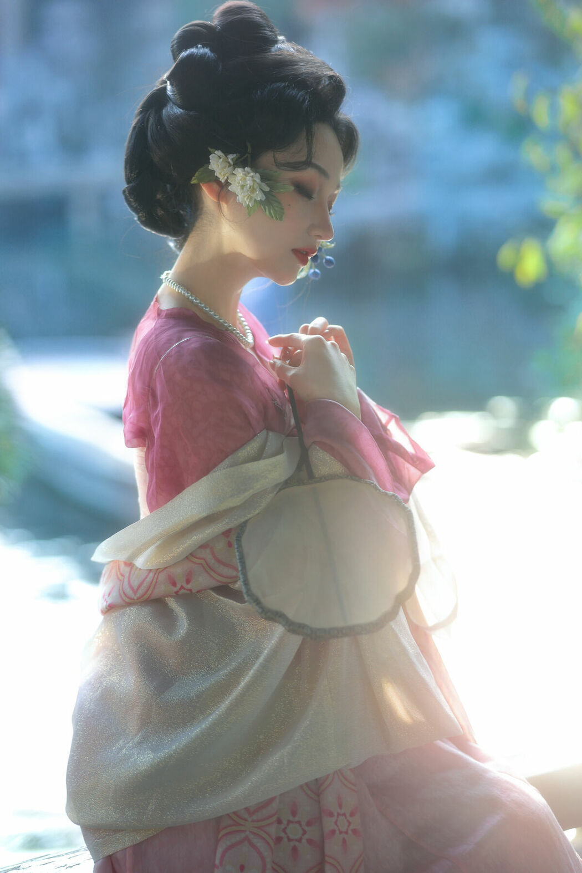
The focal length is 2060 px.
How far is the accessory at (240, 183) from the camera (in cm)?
226.0
